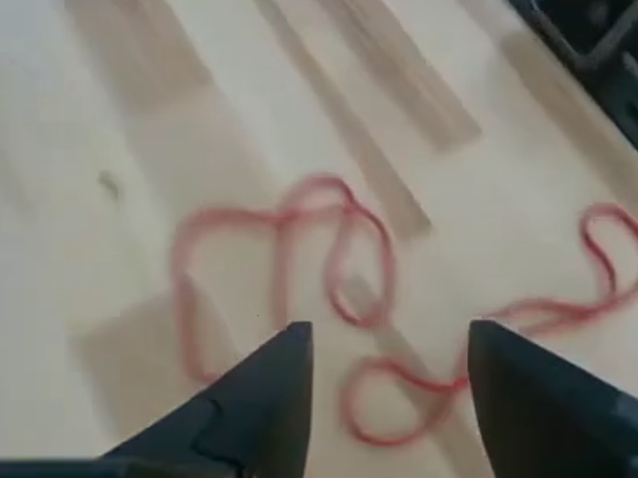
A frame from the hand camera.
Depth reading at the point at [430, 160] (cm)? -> 23.1
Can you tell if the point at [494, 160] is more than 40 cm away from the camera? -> no
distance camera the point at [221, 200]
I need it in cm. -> 22.0
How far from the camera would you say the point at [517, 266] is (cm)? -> 21.4
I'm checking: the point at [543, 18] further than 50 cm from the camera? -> no
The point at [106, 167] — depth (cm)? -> 22.3
